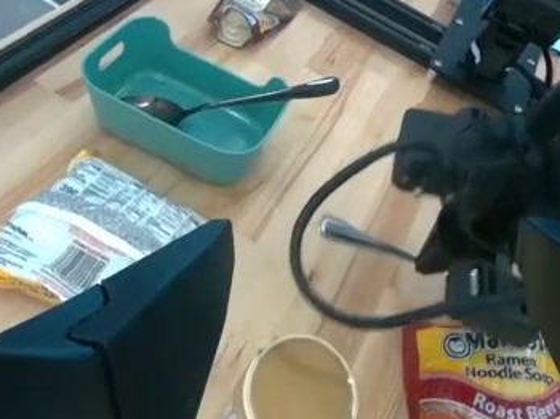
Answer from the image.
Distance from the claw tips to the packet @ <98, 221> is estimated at 28 cm.
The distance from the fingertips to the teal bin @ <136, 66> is 42 cm.
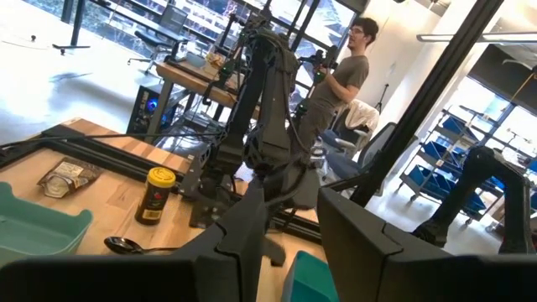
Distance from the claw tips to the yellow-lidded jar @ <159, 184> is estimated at 44 cm.
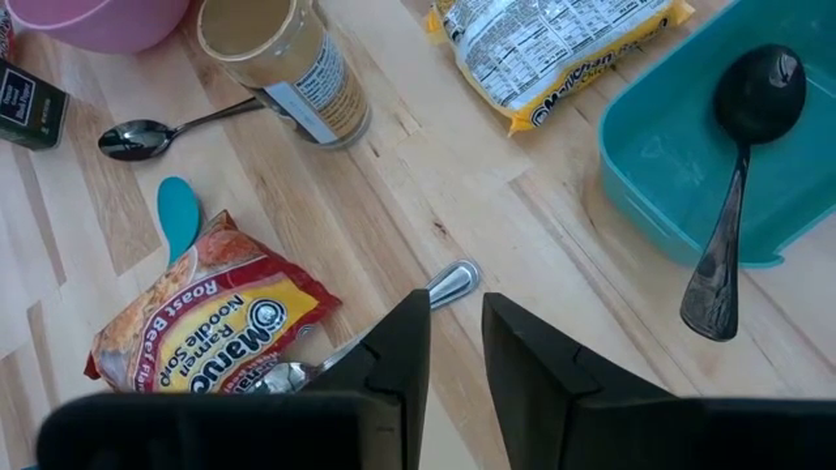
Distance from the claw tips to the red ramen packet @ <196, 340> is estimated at 20 cm.
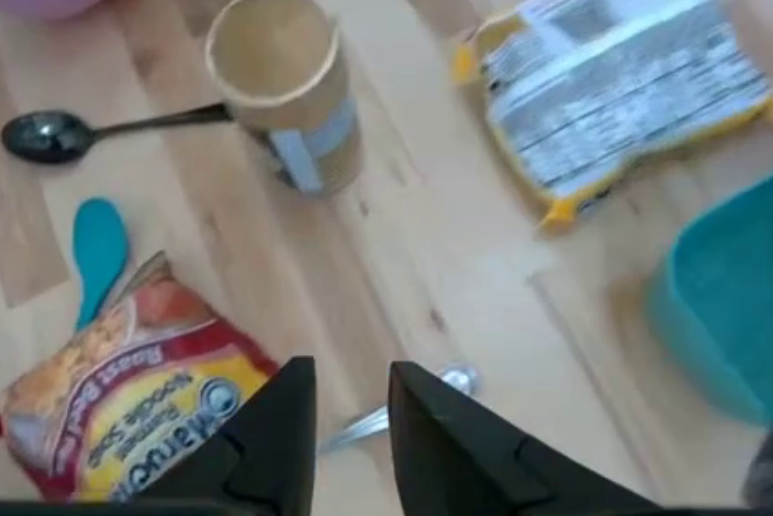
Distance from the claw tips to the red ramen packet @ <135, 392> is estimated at 21 cm.
